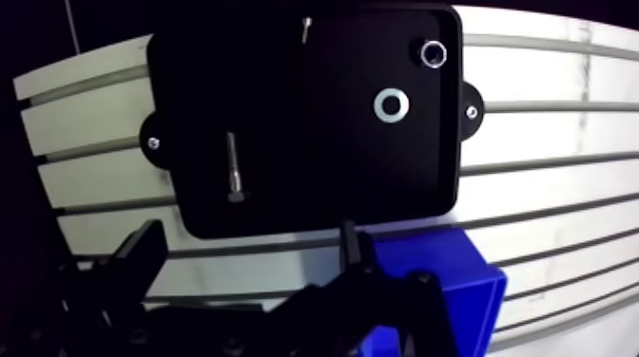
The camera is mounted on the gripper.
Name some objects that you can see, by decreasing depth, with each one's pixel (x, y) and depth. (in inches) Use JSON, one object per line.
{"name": "silver metal bolt", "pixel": [236, 195], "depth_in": 9.4}
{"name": "black tray", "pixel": [266, 120], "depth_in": 9.3}
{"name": "metal washer", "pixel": [384, 93], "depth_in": 9.0}
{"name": "small metal screw", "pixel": [138, 336], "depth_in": 3.2}

